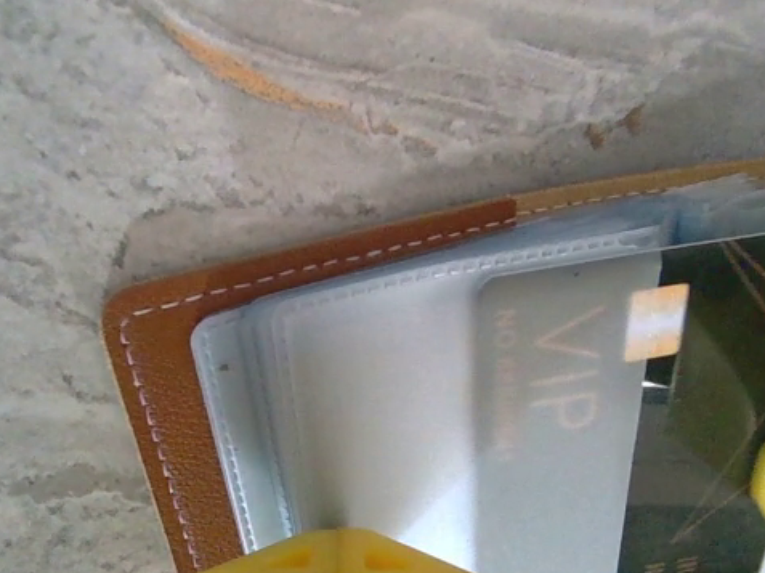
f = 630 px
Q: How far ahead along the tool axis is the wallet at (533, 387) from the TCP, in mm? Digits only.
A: 6
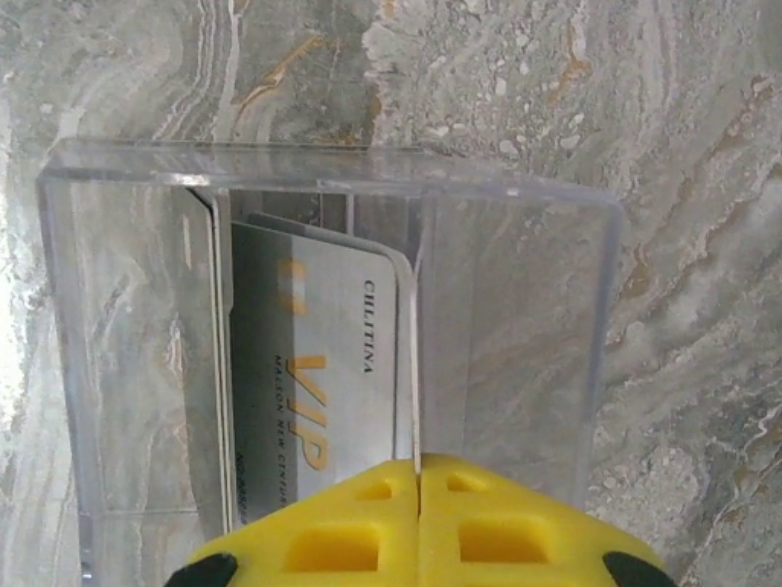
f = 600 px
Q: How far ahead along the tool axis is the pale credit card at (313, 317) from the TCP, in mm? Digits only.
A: 28
